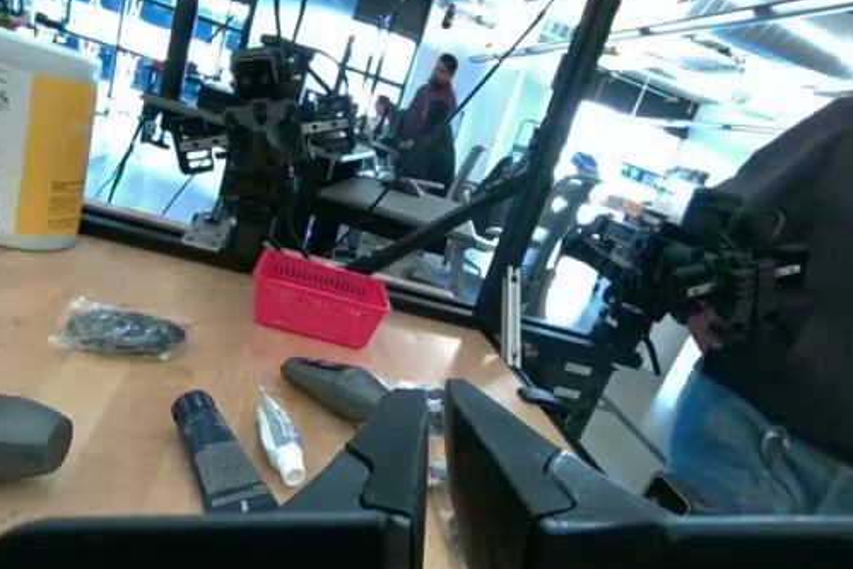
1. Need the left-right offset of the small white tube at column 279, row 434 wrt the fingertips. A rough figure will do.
8 cm to the left
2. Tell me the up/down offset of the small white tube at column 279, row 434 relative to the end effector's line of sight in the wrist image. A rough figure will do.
17 cm down
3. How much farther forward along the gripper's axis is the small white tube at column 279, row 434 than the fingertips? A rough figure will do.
24 cm
